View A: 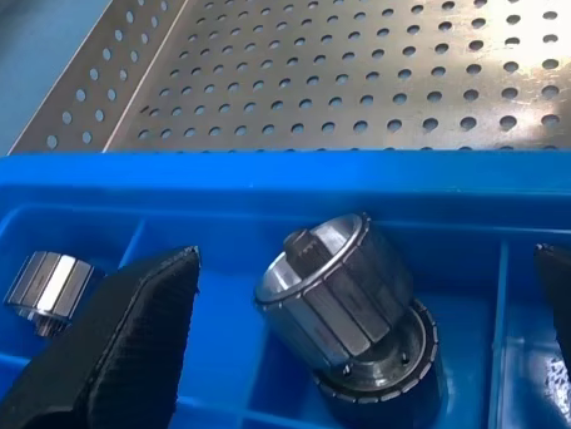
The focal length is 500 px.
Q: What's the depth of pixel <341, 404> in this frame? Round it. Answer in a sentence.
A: It's about 12 cm away.
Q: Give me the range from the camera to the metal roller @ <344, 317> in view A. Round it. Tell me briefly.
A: Roughly 11 cm.
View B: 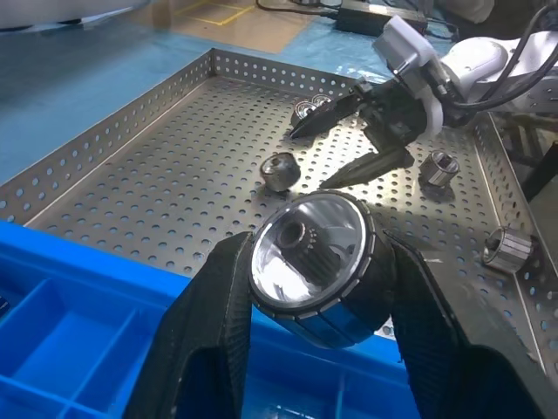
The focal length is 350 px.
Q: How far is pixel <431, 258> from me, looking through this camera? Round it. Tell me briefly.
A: 8 cm or so.
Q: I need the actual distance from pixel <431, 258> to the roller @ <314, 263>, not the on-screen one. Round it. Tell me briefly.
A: Best guess: 3 cm.
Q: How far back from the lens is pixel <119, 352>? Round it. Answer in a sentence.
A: Its depth is about 17 cm.
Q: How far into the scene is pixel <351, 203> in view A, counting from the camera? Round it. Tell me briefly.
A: About 12 cm.
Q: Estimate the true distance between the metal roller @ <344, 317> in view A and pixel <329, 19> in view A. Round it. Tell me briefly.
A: Just about 19 cm.
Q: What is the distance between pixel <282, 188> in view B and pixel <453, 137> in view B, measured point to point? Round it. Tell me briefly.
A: roughly 28 cm
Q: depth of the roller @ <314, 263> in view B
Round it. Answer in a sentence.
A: The depth is 9 cm.
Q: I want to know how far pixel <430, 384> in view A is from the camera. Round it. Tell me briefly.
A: Roughly 12 cm.
